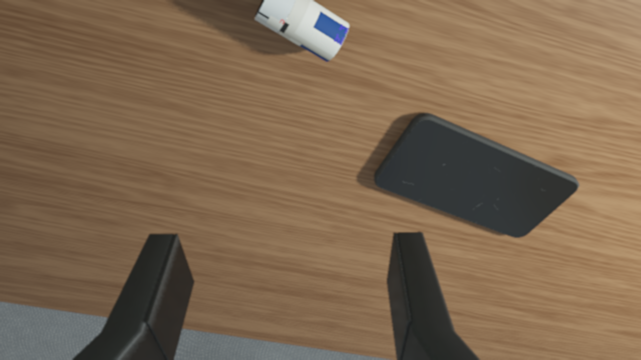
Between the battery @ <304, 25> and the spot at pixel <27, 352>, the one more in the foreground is the battery @ <304, 25>.
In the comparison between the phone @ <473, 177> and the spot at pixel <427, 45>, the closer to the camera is the spot at pixel <427, 45>.
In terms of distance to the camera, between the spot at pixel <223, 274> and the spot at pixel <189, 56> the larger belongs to the spot at pixel <223, 274>.
